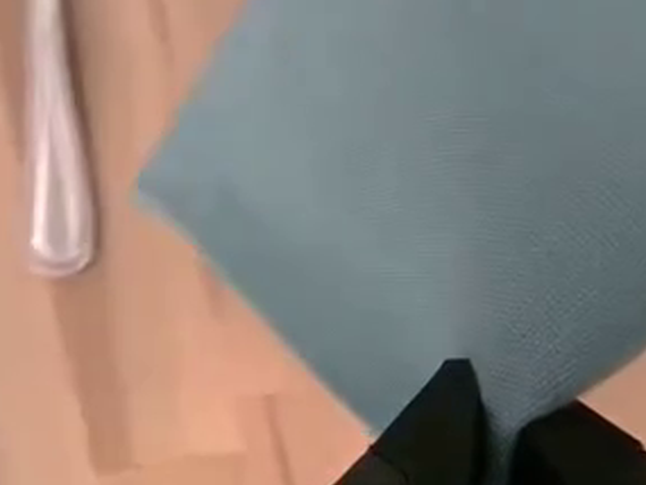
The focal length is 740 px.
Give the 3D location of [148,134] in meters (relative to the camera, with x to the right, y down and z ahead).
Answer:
(-0.044, -0.027, 0.197)

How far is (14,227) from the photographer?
0.684 ft

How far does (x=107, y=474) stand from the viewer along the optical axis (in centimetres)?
21.2

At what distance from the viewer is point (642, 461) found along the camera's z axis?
2.68 inches

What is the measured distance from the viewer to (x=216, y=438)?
203 mm

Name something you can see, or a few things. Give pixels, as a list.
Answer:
- napkin [495,282]

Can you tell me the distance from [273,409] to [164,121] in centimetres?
8.0

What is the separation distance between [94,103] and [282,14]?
0.210 feet

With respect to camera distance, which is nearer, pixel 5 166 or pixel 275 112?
pixel 275 112

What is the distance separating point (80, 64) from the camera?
0.652 feet

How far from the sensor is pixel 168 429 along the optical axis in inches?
8.10

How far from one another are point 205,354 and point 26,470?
65mm

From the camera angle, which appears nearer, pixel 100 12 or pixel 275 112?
pixel 275 112

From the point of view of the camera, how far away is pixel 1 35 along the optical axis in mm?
203

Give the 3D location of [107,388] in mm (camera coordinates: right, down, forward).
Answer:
(-58, 40, 209)

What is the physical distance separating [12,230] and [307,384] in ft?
0.29

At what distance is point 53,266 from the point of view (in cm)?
20.6
